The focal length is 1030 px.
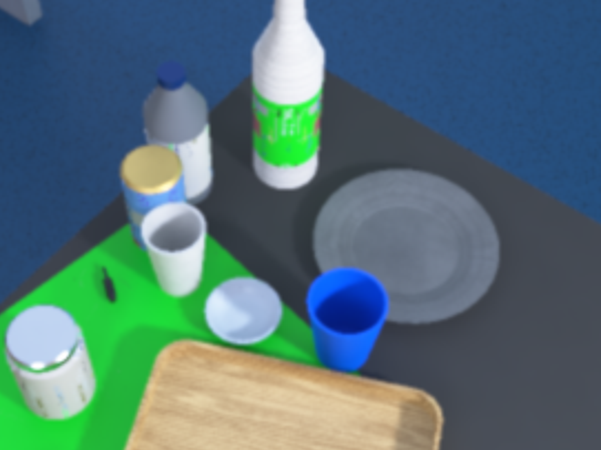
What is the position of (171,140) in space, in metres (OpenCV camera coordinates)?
(-0.139, -0.091, 1.113)

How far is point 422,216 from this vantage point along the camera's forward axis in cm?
120.9

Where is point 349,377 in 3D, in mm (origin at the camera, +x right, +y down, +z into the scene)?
(50, 156, 1057)

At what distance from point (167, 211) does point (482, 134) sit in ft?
4.545

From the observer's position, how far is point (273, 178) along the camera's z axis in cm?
121.9

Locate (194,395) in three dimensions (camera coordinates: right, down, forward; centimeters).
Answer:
(-11.0, 17.7, 106.9)

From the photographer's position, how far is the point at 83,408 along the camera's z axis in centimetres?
106.0

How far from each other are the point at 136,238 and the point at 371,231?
0.269 metres

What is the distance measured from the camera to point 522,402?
108.0cm

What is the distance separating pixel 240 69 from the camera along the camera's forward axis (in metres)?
2.448

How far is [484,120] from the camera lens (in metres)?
2.376

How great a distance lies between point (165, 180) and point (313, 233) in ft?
0.629

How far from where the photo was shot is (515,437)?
1057 millimetres

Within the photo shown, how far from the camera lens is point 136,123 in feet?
7.691

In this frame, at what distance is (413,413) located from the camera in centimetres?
106.5
